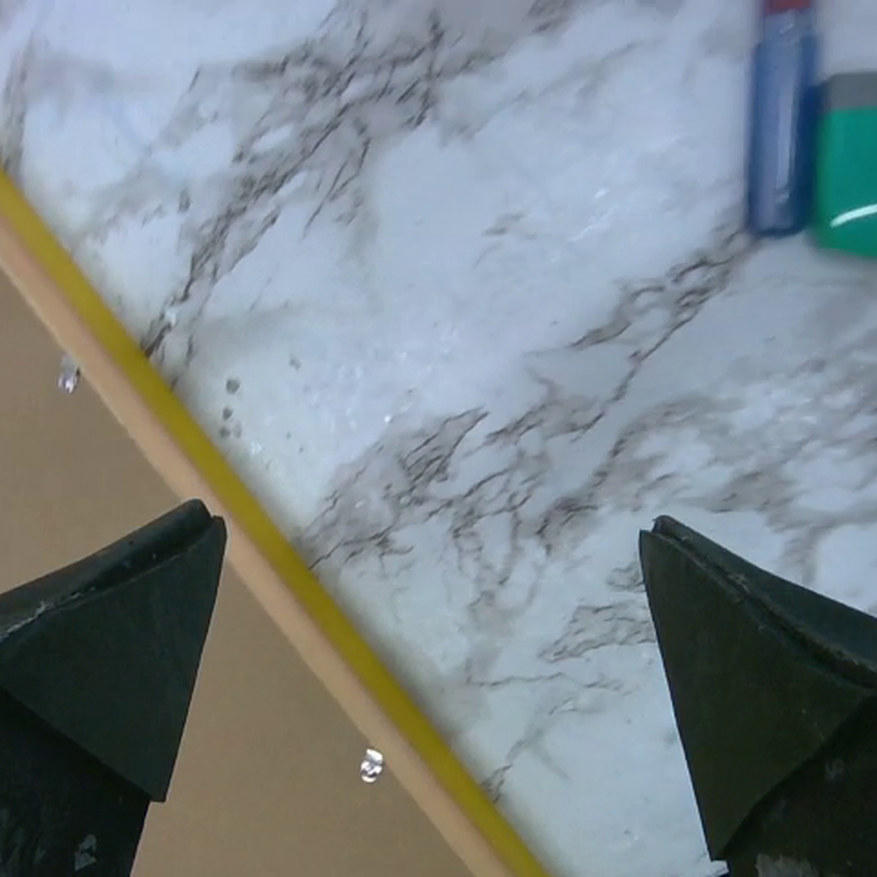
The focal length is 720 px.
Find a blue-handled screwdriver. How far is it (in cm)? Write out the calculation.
Pixel: (782, 73)
Edge pixels: (752, 116), (816, 119)
Apparent size = sqrt((816 - 752)^2 + (119 - 116)^2) = 64 px
Real size ≈ 1.8 cm
Distance = focal length * real size / apparent size = 720 * 1.8 / 64 = 20.2 cm
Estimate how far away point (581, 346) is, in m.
0.256
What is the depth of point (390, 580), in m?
0.288
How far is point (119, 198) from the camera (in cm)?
28.0
